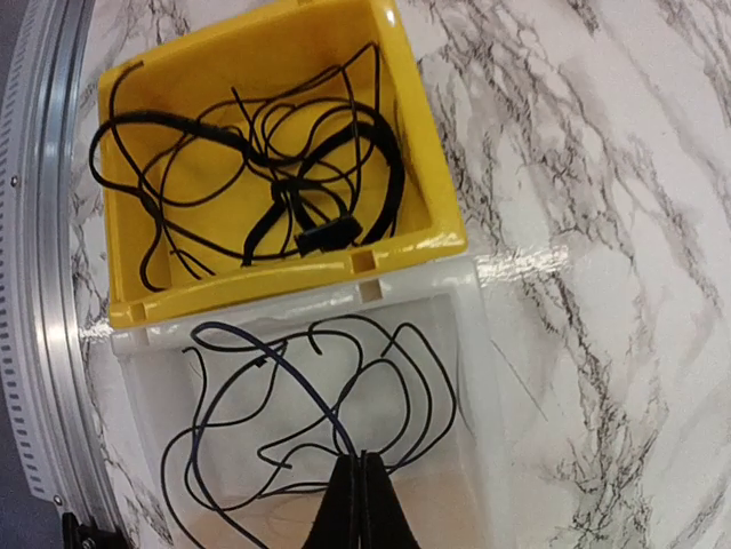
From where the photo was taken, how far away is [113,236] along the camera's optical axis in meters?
0.18

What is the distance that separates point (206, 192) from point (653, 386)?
0.948 feet

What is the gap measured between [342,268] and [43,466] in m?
0.33

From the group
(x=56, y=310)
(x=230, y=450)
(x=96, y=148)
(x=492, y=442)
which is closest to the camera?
(x=492, y=442)

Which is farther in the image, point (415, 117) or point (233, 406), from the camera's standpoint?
point (233, 406)

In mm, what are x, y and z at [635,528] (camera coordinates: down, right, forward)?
(169, 183, 174)

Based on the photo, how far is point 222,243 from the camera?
0.21 m

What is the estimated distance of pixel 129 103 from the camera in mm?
163

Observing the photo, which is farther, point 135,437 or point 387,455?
point 135,437

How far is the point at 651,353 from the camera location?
181 millimetres

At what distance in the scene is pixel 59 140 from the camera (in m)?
0.24

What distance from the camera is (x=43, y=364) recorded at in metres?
0.23

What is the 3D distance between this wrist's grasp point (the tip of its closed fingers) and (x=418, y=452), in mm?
114

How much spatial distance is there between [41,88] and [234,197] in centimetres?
25.6

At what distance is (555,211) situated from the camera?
194mm

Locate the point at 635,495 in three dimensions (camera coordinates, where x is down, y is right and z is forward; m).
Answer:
(0.141, 0.176, 0.176)

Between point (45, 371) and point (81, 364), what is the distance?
1.92 inches

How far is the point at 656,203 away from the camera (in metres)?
0.19

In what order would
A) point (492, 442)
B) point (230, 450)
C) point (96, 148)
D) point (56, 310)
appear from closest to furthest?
1. point (492, 442)
2. point (96, 148)
3. point (230, 450)
4. point (56, 310)

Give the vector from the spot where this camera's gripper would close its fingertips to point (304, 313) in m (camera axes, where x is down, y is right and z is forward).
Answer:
(-0.038, -0.018, 0.036)

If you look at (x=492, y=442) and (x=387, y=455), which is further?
(x=387, y=455)

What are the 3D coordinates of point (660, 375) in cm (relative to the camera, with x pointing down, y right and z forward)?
(6.2, 18.1, 18.0)

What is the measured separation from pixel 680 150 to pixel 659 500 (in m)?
0.23

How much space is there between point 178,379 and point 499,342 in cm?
17.8

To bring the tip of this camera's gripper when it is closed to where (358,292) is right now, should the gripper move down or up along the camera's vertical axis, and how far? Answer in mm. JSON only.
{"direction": "up", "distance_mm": 45}

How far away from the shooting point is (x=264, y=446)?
20.3cm

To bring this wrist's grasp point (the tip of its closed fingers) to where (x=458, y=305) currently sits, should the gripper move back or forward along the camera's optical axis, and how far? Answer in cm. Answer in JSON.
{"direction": "forward", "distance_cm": 2.9}
